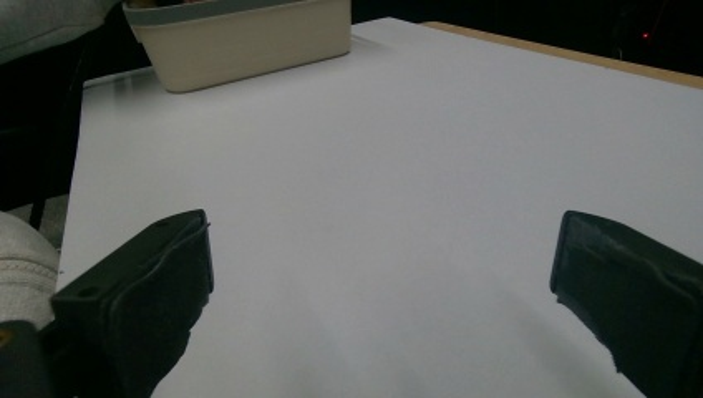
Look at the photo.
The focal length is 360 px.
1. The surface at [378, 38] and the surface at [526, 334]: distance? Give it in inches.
Roughly 19.5 inches
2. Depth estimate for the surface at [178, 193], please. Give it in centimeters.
Roughly 25.1 centimeters
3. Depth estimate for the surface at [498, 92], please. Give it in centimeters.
Roughly 35.1 centimeters
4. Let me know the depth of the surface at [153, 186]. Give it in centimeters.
Roughly 26.0 centimeters
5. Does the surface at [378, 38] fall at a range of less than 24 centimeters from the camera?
No
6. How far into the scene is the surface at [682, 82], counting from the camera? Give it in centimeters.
Roughly 37.8 centimeters
